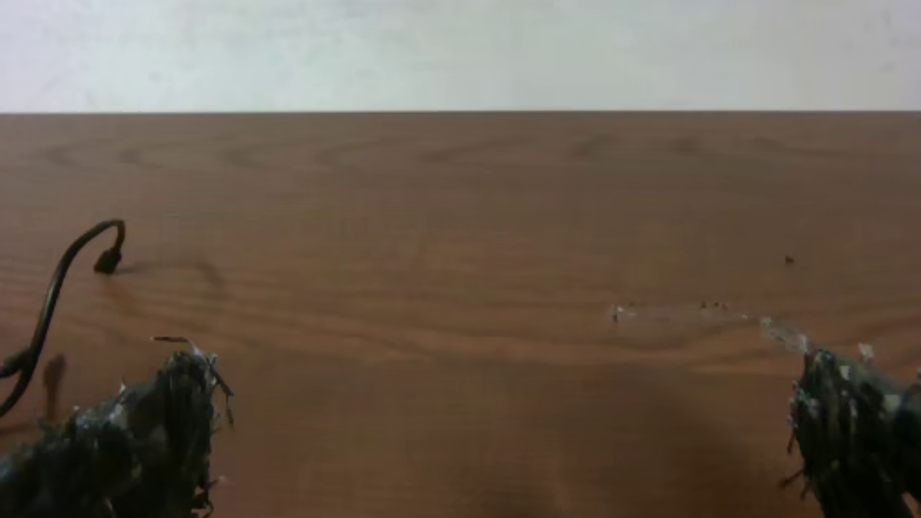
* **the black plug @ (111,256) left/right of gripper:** Left.
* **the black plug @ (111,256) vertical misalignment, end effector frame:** Down: 14.1 cm.
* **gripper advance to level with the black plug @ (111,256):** 28.8 cm.
